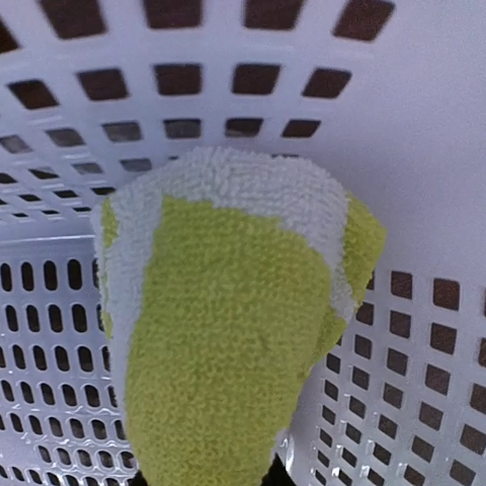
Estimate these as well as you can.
1. Please give the horizontal and the vertical move that line up the jaws with the lime-green towel at 238,257. Answer in a sentence.
The move is 4 mm right and 60 mm up.
2. Estimate how far from the lens the lime-green towel at 238,257 is. Tell me briefly.
Approximately 61 mm.
